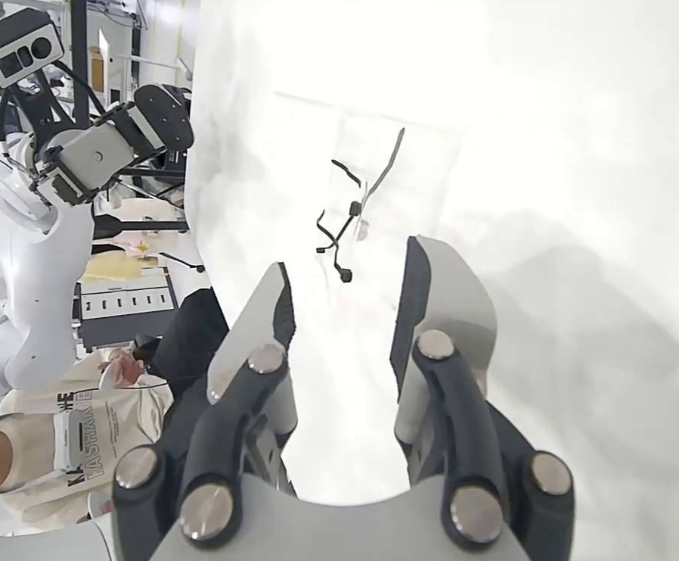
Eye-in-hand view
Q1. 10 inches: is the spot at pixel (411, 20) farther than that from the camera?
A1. no

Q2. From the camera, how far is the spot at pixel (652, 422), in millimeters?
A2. 101 millimeters

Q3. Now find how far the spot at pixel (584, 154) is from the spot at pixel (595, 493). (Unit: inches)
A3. 4.3 inches

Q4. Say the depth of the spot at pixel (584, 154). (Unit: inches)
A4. 4.1 inches

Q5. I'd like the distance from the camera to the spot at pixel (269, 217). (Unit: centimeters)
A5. 30.7 centimeters

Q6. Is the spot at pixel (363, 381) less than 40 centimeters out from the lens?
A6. yes

